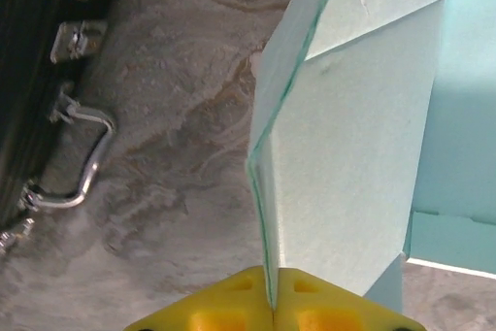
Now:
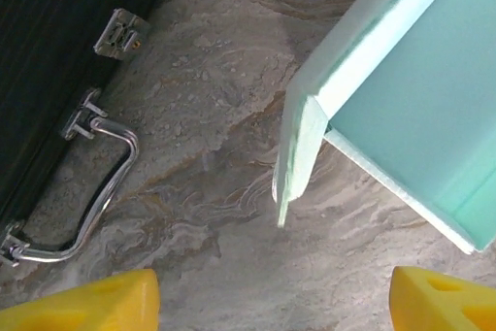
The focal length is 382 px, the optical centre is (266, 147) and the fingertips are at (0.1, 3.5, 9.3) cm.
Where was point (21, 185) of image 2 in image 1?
[24, 156]
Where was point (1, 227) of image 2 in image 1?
[19, 182]
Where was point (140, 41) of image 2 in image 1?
[96, 41]
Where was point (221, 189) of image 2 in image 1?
[184, 161]
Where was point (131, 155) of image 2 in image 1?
[108, 133]
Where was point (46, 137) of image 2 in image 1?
[33, 122]
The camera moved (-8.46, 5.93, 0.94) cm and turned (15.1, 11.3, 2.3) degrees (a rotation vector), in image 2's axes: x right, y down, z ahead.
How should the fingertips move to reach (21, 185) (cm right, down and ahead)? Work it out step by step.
In image 1: (24, 156)
Lens distortion: small
With the camera's turn undone = (24, 156) rotated by (-15.1, -11.3, -2.3) degrees = (-113, 285)
Shift in x = -113 − 21 = -134 px
Pixels from centre = -113 − 266 = -379 px
Depth = (focal length × move right − pixels from centre × move ahead) ÷ shift = (382 × (-8.46) − (-379) × 0.94) ÷ (-134) = (-3231.72 − (-356.26)) ÷ (-134) = -2875.46 ÷ (-134) = 21.5 cm
Right of the camera ≈ -14.0 cm
Down from the camera ≈ 2.2 cm
From the fingertips = (right, down, depth) − fingertips = (-14.0, 2.2, 21.5) − (0.1, 3.5, 9.3) = (-14.1, -1.3, 12.2) cm
Would the fingertips close on that exact spot? no
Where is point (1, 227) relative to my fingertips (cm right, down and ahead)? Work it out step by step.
In image 1: (19, 182)
Lens distortion: small
With the camera's turn undone = (19, 182) rotated by (-15.1, -11.3, -2.3) degrees = (-126, 320)
Shift in x = -126 − 1 = -127 px
Pixels from centre = -126 − 266 = -392 px
Depth = (focal length × move right − pixels from centre × move ahead) ÷ shift = (382 × (-8.46) − (-392) × 0.94) ÷ (-127) = (-3231.72 − (-368.48)) ÷ (-127) = -2863.24 ÷ (-127) = 22.5 cm
Right of the camera ≈ -15.8 cm
Down from the camera ≈ 4.8 cm
From the fingertips = (right, down, depth) − fingertips = (-15.8, 4.8, 22.5) − (0.1, 3.5, 9.3) = (-15.9, 1.3, 13.2) cm
Would the fingertips close on that exact spot? no
